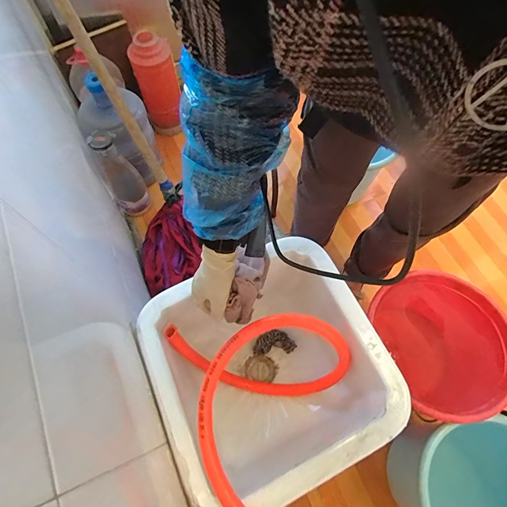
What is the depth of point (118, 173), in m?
0.946
